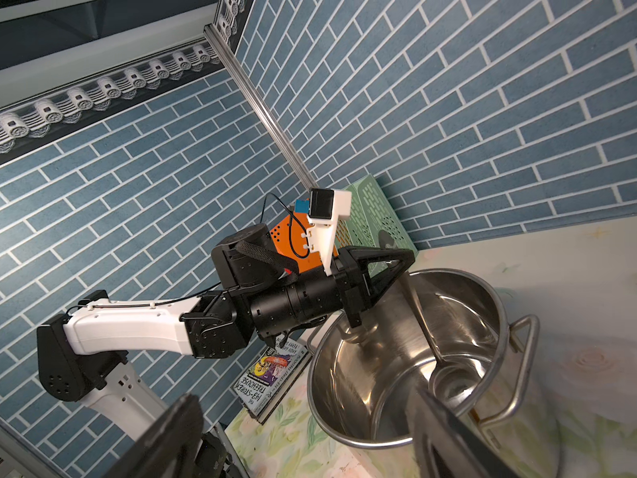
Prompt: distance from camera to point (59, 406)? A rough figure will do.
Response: 23 in

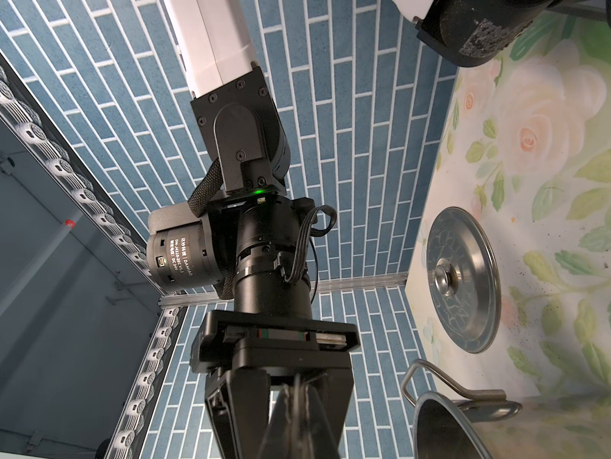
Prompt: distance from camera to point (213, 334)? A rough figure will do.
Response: 5 in

